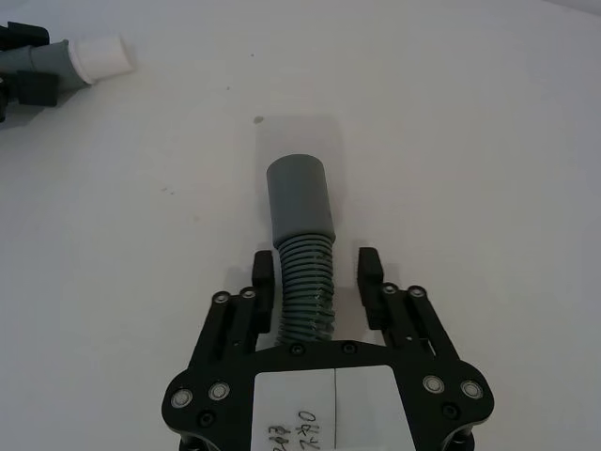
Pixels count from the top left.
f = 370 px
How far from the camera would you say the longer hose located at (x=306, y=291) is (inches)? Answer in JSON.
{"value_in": 6.1}

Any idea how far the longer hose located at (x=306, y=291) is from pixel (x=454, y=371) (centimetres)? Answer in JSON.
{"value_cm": 6.5}

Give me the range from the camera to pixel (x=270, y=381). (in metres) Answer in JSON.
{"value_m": 0.106}

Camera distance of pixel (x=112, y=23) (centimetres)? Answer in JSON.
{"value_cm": 21.1}

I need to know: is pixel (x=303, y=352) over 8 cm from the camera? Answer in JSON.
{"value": true}

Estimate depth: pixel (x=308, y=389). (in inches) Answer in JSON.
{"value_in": 4.1}

